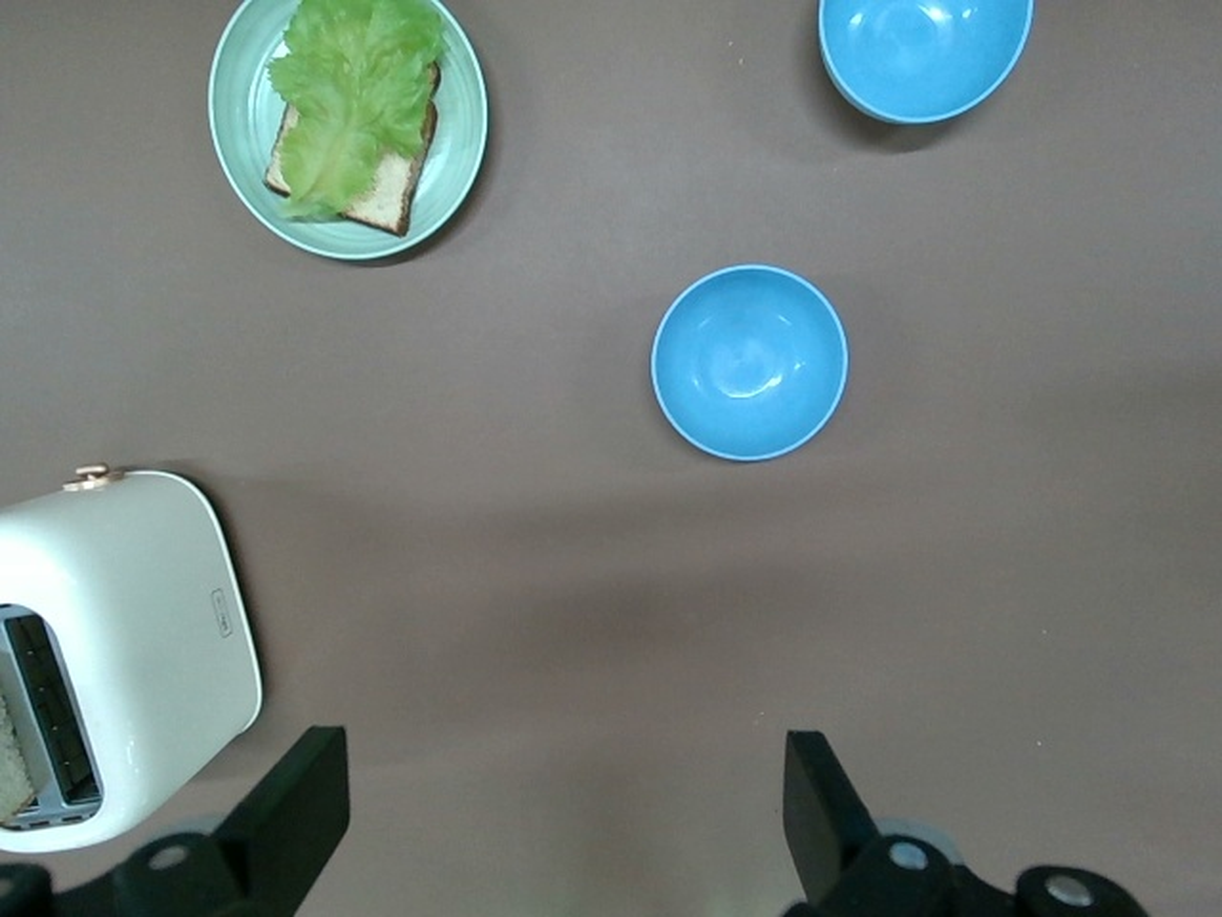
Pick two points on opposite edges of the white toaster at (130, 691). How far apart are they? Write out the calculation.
Actual span: about 24.7 cm
Edge pixels: (130, 472), (130, 828)
Apparent span = 828 - 472 = 356 px
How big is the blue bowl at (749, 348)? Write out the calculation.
Actual span: about 13.6 cm
Edge pixels: (680, 432), (819, 293)
Apparent span = sqrt((819 - 680)^2 + (432 - 293)^2) = 197 px
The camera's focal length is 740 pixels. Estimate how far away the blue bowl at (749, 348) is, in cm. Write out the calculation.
Distance from the camera = focal length * actual span / apparent span = 740 * 13.6 / 197 = 51.1 cm
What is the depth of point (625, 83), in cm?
52.8
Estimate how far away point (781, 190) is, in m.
0.537
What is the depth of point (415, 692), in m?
0.617
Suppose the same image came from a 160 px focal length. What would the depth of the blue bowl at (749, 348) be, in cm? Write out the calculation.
Distance from the camera = focal length * actual span / apparent span = 160 * 13.6 / 197 = 11.0 cm
